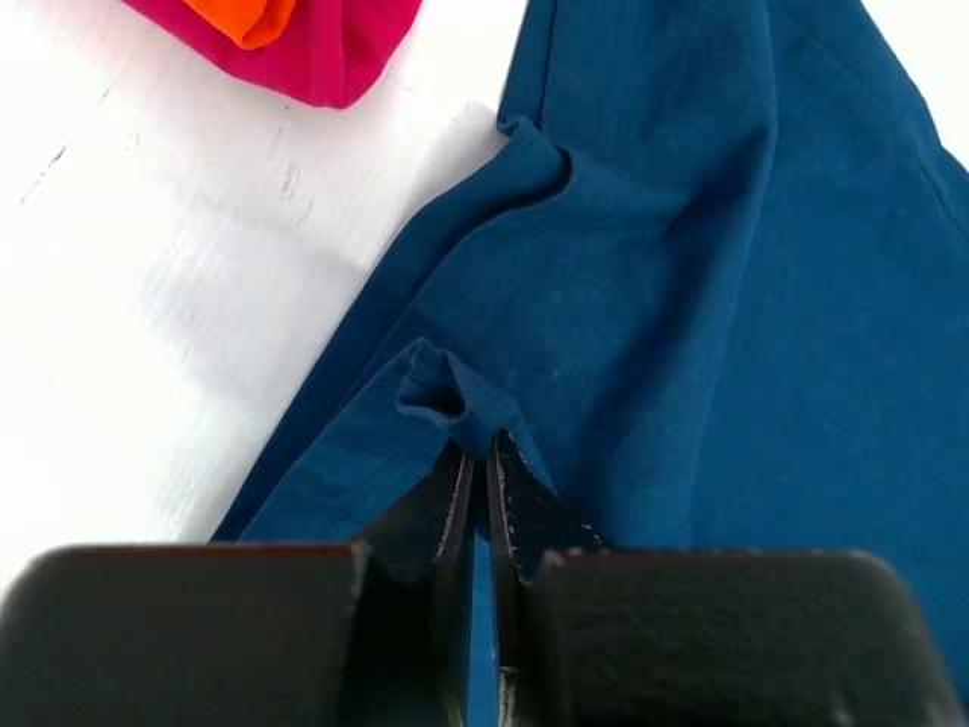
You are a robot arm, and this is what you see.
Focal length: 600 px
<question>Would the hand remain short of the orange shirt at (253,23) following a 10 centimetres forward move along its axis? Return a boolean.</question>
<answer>false</answer>
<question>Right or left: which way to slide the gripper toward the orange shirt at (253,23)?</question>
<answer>left</answer>
